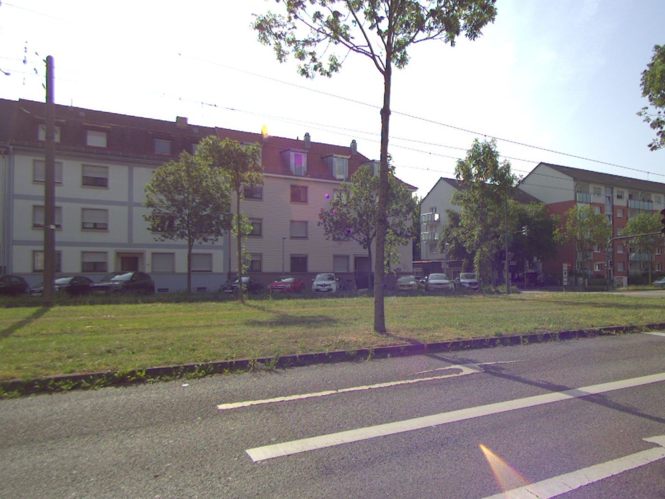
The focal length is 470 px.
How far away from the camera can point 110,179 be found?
36.5 metres

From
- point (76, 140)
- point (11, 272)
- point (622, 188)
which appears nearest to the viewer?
point (11, 272)

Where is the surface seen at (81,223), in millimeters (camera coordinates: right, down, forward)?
(-18057, -1755, 35793)

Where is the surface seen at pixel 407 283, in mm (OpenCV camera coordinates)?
(5639, 2460, 34603)

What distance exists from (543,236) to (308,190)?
27833 millimetres

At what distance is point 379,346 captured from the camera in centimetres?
775

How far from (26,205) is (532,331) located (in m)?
35.6

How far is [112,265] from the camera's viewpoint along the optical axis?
36253mm

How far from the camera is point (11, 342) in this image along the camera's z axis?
8187mm

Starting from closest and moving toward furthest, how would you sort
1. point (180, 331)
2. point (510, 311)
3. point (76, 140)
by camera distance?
point (180, 331)
point (510, 311)
point (76, 140)

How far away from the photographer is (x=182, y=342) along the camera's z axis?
7983mm

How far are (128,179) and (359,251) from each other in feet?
67.0

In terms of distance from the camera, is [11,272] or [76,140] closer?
[11,272]

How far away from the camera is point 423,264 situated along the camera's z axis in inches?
2773

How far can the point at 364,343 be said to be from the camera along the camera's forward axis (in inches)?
309

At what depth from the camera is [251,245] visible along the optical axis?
40810 mm

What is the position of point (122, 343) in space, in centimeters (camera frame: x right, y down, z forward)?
(-345, 150, 806)

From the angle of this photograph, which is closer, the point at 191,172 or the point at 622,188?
the point at 191,172

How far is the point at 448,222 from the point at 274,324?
48752 millimetres

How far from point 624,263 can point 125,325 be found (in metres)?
76.1

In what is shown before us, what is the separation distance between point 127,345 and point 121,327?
10.8 ft

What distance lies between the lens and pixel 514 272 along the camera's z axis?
65.9 metres
